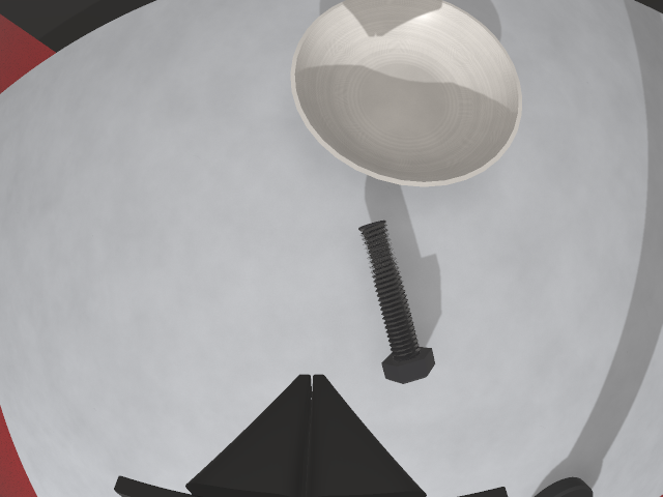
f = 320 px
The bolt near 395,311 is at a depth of 20.2 cm.
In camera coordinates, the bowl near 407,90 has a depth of 22.5 cm.
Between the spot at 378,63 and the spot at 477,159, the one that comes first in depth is the spot at 477,159.
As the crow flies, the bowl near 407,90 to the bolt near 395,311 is 16.4 cm.
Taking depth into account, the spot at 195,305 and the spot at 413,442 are 20.3 cm apart.
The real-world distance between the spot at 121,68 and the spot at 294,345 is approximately 31.8 cm.
